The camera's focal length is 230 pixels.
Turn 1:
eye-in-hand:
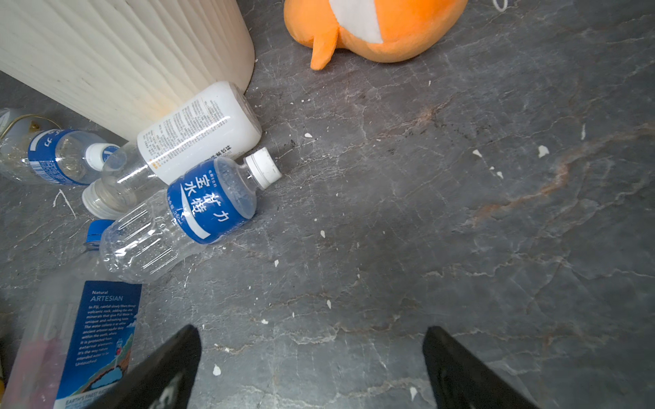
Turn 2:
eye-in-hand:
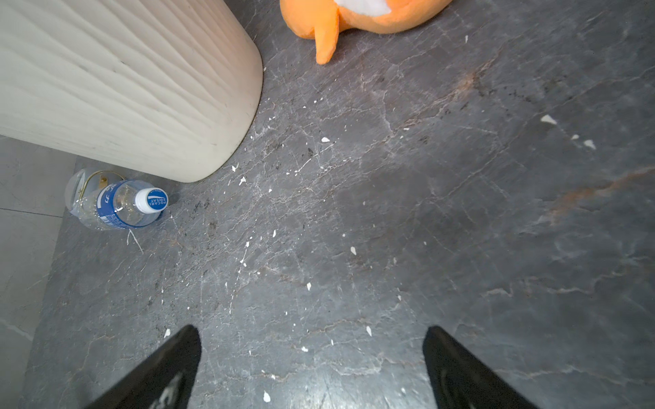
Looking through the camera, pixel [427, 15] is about 165 millimeters away.
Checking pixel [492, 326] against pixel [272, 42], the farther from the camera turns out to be pixel [272, 42].
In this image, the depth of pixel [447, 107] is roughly 178 millimeters.
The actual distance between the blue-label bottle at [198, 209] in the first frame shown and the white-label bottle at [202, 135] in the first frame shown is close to 69 millimeters.
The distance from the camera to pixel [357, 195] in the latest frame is 199 millimeters.
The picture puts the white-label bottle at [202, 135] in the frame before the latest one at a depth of 210 millimeters.
